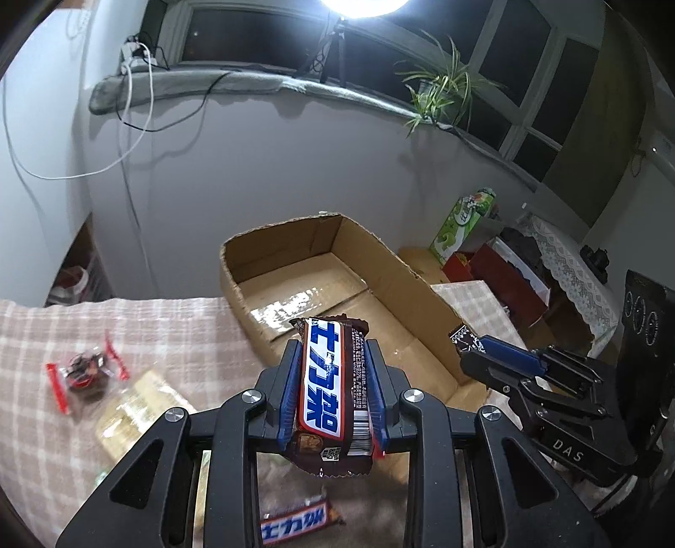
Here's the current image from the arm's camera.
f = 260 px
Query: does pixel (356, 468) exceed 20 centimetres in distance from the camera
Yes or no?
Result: no
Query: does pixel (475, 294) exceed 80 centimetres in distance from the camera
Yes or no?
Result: no
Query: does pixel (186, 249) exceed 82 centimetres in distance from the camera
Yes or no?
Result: no
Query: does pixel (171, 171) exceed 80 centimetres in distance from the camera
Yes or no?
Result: no
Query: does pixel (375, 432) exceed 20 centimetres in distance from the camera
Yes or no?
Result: no
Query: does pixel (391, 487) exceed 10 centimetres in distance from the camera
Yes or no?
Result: yes
